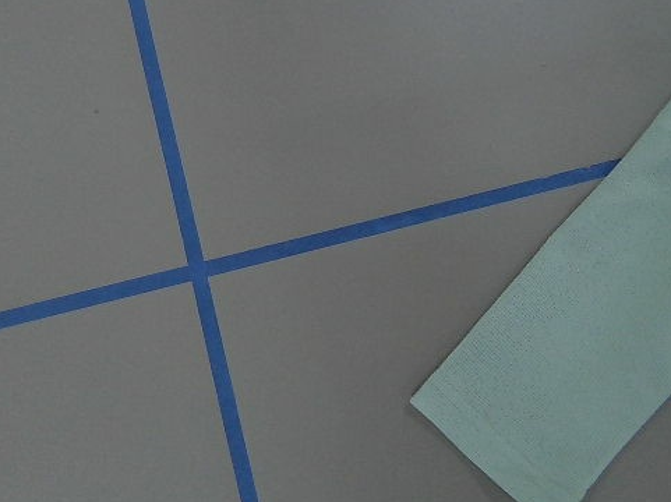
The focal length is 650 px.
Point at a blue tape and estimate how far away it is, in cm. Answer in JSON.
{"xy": [281, 250], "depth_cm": 41.0}
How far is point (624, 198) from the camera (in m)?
0.439
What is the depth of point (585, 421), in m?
0.415
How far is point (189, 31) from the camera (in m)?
0.422
